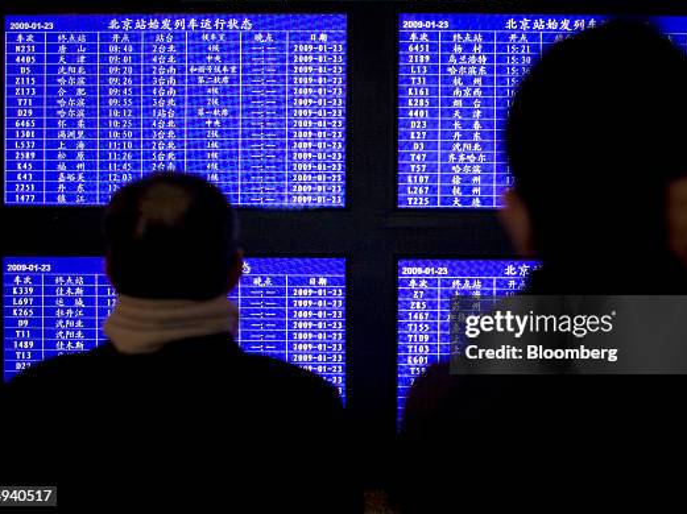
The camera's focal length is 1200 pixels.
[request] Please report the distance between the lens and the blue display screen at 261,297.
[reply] Approximately 290.1cm
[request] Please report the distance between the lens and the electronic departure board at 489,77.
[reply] Approximately 288.7cm
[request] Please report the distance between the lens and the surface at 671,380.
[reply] Approximately 175.8cm
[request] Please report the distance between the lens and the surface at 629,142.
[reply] Approximately 168.9cm
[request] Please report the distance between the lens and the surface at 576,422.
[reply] Approximately 173.2cm
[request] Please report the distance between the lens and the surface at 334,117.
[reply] Approximately 289.9cm
